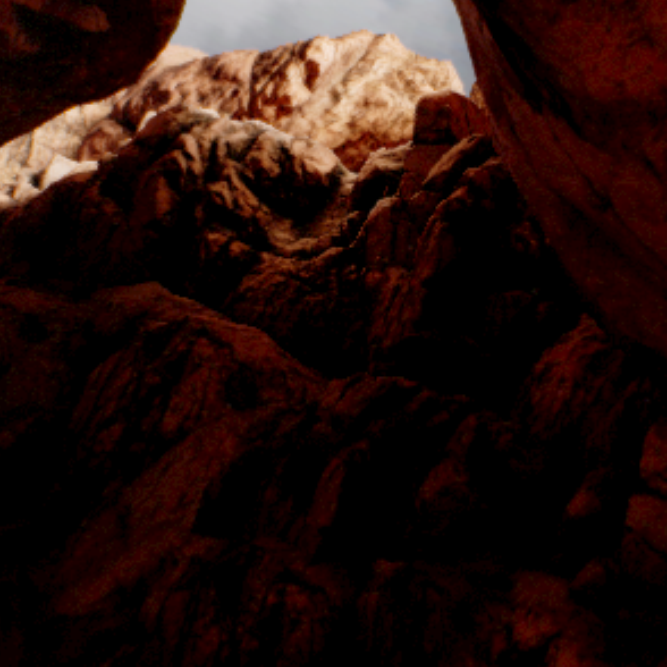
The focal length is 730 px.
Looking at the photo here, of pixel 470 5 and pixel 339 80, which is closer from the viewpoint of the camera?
pixel 470 5

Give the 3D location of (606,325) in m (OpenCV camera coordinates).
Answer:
(4.81, -0.22, 12.39)

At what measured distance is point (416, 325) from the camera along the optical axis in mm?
24514

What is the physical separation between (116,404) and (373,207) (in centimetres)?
1498

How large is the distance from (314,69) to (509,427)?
28.7 metres

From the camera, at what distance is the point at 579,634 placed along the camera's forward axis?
1121 centimetres

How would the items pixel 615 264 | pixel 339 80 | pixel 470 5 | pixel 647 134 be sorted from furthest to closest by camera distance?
pixel 339 80
pixel 615 264
pixel 470 5
pixel 647 134

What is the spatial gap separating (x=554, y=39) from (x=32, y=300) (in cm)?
2800

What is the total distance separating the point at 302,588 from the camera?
14682 mm

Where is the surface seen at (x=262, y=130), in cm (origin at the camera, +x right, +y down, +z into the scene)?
(-374, -1128, 3858)

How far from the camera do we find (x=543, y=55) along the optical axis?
728 cm

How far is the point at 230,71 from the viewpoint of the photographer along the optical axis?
1658 inches

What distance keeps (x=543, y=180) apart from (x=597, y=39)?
454 cm

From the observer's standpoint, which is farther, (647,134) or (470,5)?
(470,5)

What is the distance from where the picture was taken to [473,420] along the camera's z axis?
1695cm

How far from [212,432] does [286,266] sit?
455 inches

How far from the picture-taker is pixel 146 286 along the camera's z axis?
3254cm

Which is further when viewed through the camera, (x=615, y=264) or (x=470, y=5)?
(x=615, y=264)

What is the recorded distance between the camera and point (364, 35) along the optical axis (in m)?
44.3

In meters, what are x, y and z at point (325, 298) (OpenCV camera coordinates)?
(-0.19, -1.71, 29.98)

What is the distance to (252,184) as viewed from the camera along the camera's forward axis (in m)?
36.2

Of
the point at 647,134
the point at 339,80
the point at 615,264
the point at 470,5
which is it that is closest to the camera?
the point at 647,134

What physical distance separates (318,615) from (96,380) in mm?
14920
